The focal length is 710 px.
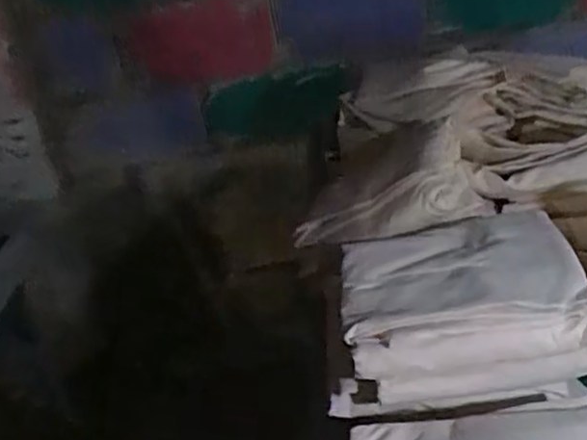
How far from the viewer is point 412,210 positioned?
0.82 meters

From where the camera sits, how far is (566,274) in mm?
632

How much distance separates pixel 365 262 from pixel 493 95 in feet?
1.59

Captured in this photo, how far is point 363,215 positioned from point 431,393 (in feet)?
0.97

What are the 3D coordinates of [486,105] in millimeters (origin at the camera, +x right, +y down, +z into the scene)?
(298, -177, 1077)

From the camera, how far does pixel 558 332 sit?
1.983 feet

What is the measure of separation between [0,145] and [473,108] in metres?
1.13

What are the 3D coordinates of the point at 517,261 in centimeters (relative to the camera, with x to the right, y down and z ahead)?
(21.5, 4.0, 66.9)

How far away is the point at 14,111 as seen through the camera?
65.39 inches

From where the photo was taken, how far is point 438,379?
627 mm

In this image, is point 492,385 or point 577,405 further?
point 492,385

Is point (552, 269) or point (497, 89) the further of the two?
point (497, 89)

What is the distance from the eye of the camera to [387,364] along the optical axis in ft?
2.02

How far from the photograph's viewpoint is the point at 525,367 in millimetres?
624

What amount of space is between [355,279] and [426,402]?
0.434 feet

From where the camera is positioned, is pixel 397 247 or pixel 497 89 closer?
pixel 397 247

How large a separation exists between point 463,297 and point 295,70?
4.719 ft

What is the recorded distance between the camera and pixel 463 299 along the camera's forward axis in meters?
0.63

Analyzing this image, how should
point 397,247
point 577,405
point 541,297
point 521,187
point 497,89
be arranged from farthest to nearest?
point 497,89, point 521,187, point 397,247, point 541,297, point 577,405

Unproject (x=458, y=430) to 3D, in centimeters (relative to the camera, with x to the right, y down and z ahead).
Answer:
(12.9, 16.5, 54.7)

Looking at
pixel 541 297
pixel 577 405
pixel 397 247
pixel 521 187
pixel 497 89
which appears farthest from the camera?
pixel 497 89

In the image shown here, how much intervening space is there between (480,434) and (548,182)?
16.16 inches

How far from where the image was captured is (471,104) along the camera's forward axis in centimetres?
108.0
